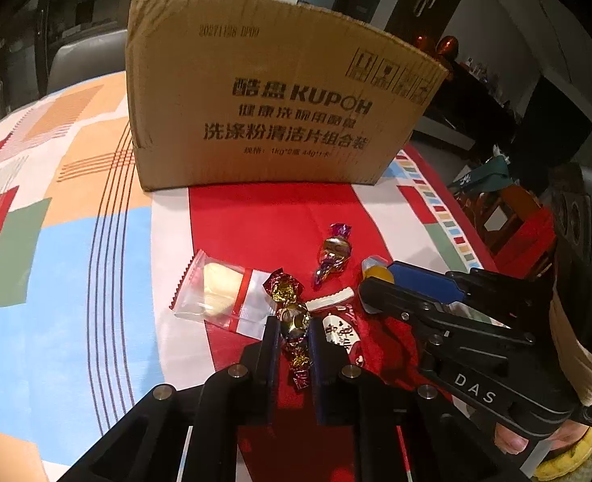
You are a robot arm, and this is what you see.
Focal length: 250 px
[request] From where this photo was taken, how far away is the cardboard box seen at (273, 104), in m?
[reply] 0.148
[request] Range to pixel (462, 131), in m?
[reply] 2.465
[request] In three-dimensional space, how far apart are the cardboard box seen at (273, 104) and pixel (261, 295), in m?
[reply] 0.124
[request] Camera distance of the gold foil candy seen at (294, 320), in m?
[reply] 0.123
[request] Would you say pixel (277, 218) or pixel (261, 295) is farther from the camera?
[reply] pixel (277, 218)
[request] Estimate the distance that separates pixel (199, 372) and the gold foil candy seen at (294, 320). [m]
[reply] 0.062
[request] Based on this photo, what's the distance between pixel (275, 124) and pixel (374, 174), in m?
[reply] 0.127
